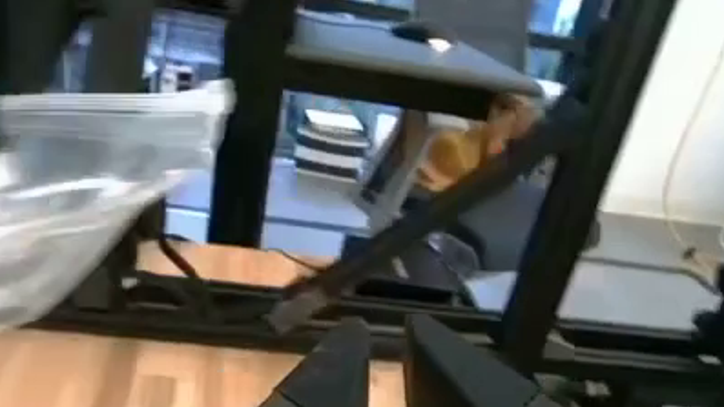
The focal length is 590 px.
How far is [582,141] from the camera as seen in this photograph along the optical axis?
1.469 ft

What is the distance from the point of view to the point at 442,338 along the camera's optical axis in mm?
91

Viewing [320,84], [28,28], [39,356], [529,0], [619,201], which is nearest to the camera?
[28,28]

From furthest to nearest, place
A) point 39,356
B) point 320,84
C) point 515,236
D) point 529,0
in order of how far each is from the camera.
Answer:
point 529,0 > point 515,236 > point 320,84 > point 39,356

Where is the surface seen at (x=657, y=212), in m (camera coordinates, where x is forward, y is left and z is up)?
(3.119, -1.498, -0.052)

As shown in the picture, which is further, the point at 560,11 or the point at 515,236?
the point at 560,11

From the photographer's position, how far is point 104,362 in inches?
16.61

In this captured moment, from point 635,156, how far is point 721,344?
103.18 inches

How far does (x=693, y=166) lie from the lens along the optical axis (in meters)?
3.043

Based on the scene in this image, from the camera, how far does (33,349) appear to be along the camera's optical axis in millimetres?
415

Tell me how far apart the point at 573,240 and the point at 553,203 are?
3.3 centimetres

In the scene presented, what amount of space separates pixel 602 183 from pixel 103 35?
1.192ft

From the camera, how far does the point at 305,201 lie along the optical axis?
285.3 cm

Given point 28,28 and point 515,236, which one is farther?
point 515,236

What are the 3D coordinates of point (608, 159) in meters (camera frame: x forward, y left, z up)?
(0.453, -0.181, 0.032)

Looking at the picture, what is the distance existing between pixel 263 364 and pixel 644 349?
0.371 m

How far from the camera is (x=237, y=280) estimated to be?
0.560 meters

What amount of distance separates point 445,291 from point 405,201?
93.6cm

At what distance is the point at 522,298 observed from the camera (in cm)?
49.4

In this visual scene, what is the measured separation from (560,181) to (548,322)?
4.80 inches

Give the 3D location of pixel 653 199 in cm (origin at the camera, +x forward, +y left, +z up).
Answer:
(309.8, -146.8, 1.3)

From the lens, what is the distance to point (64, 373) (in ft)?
1.317

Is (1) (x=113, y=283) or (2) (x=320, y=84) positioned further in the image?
(2) (x=320, y=84)
